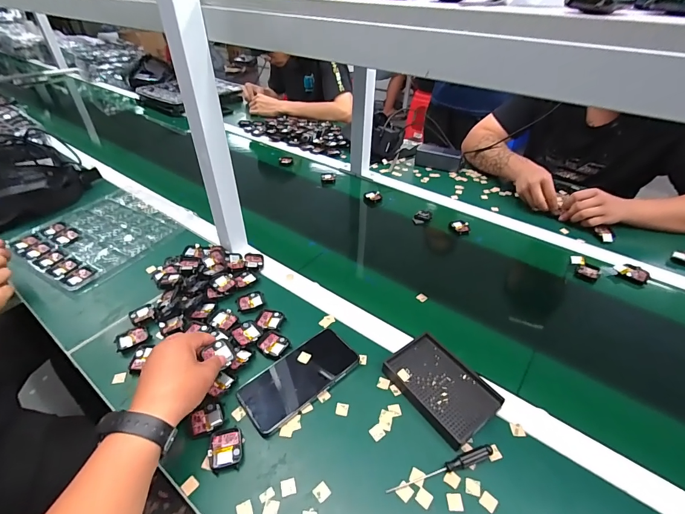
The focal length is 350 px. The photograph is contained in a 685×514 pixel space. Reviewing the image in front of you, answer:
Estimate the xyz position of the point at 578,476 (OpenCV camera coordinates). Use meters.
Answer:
(0.269, 0.250, 0.394)

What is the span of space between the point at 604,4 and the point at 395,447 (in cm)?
46.1

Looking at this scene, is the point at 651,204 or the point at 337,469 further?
the point at 651,204

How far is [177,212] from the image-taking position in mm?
800

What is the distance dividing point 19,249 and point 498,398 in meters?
0.889

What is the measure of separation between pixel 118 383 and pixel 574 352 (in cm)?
104.6

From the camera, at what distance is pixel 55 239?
71.7cm

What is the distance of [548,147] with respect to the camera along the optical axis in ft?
3.236

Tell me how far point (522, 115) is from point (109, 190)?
44.49 inches

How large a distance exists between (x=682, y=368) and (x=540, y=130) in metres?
0.652

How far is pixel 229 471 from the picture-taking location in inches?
15.70

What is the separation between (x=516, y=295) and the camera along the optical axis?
1.056 m

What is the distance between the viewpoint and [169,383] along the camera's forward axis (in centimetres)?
37.4

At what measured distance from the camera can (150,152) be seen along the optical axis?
2.094m

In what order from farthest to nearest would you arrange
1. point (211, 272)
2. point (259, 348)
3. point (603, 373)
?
point (603, 373)
point (211, 272)
point (259, 348)

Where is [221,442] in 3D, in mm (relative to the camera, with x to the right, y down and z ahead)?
(-145, 222, 415)

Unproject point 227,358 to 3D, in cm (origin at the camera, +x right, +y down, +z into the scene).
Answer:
(-16.2, 14.4, 48.9)

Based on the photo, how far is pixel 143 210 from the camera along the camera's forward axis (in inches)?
32.21

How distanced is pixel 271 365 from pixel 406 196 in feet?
1.880

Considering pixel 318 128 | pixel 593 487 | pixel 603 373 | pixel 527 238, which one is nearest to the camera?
pixel 593 487

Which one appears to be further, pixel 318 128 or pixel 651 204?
pixel 318 128

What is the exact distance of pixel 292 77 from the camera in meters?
1.609

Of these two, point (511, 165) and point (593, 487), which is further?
point (511, 165)
